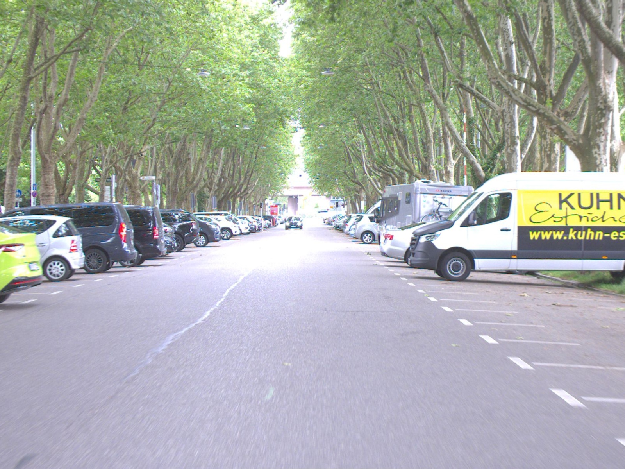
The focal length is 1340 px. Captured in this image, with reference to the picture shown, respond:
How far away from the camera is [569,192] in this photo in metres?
31.0

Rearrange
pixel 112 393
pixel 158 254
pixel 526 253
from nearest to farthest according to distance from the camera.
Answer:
pixel 112 393 → pixel 526 253 → pixel 158 254

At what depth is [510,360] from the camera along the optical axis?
13841mm

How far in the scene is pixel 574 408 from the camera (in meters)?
10.5

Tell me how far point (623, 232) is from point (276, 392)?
830 inches

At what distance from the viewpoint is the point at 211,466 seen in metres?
8.10

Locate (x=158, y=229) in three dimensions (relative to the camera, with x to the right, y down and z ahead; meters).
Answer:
(-4.74, -0.16, 41.26)

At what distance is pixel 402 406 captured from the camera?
10.4m

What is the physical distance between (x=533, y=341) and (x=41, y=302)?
32.5 feet

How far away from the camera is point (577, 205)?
31.0m

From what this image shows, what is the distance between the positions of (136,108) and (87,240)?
127 feet

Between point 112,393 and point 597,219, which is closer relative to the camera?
point 112,393

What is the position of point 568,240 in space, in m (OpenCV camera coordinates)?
(5.94, 0.15, 30.93)

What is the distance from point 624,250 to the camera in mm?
30963

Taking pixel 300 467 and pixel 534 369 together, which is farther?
pixel 534 369

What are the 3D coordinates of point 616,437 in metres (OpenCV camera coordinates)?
(2.10, 1.39, 9.20)

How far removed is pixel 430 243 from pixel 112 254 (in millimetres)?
9537

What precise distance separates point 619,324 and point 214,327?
617 centimetres

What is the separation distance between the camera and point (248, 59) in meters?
74.5

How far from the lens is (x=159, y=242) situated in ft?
135

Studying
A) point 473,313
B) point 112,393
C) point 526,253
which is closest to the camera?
point 112,393

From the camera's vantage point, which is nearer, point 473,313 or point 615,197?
point 473,313

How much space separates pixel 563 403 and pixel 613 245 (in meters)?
20.8
